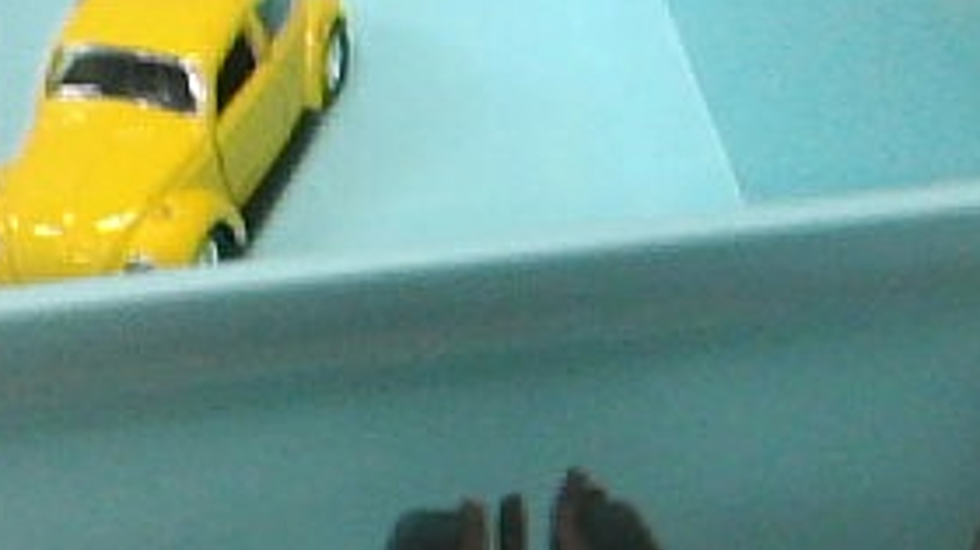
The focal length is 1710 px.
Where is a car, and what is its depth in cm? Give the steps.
Position in the image: (187, 68)
Edges: (42, 77), (255, 192)
Apparent size = sqrt((255 - 42)^2 + (192 - 77)^2) = 242 px
Actual size ≈ 4.5 cm
Depth = focal length * actual size / apparent size = 1710 * 4.5 / 242 = 31.8 cm
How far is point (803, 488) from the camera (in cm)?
21.2
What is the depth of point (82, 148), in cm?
31.2
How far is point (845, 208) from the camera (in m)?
0.181
